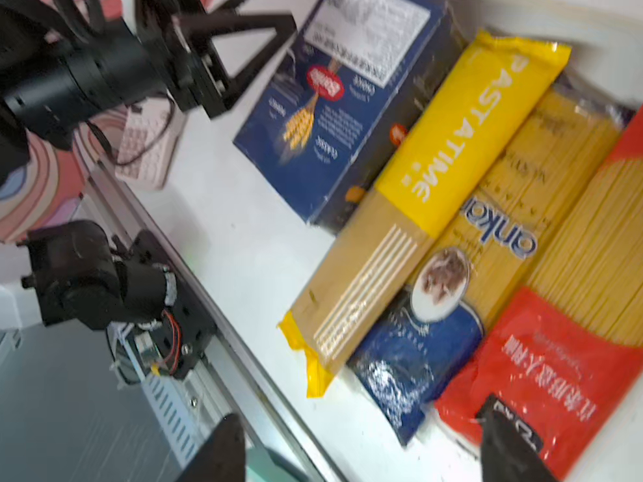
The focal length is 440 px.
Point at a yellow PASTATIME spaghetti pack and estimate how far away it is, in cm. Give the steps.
Pixel: (498, 80)
Edge pixels: (306, 343), (528, 40)
Span in pixels = sqrt((528 - 306)^2 + (343 - 40)^2) = 376 px
True span ≈ 28.9 cm
Depth = focal length * true span / span in pixels = 440 * 28.9 / 376 = 33.8 cm
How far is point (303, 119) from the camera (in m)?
0.395
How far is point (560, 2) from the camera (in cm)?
30.4
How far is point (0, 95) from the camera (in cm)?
30.0
